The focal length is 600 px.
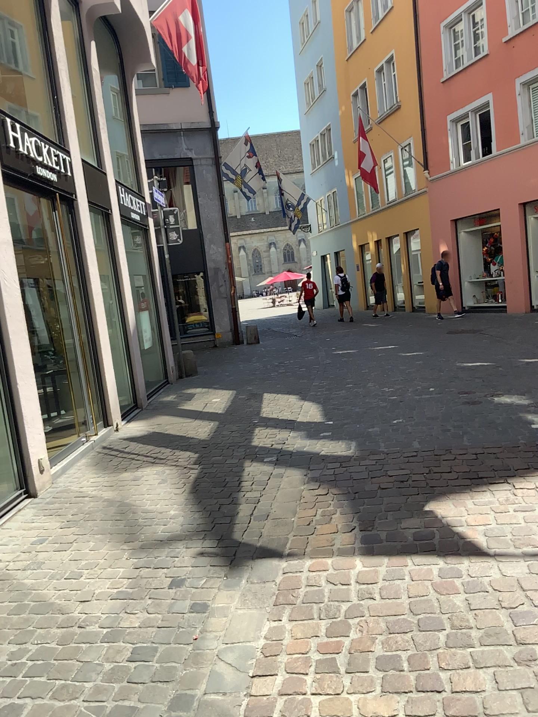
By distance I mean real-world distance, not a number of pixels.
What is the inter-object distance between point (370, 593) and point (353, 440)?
2309 mm

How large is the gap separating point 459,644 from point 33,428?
326 centimetres

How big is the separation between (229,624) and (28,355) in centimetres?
268

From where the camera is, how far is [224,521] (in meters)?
3.44

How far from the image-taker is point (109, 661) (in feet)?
7.25

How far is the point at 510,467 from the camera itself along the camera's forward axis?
3.61 m

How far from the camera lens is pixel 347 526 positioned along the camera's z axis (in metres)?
3.12

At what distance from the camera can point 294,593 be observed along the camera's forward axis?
2545mm

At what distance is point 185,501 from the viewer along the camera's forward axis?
3.82 metres

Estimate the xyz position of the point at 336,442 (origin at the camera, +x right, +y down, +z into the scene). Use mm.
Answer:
(521, 679, 4715)

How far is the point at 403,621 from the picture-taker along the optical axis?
222 cm

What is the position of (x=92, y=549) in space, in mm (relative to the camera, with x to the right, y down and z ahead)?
(-951, 1032, 3205)

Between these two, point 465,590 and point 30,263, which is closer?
point 465,590

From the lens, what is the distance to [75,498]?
13.4ft

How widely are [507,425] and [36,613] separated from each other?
339cm

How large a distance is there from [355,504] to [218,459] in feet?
5.02

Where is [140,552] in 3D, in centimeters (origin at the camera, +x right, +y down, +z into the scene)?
(-68, 102, 312)

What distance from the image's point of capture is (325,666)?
2047 mm

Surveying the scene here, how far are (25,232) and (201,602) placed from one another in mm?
3473
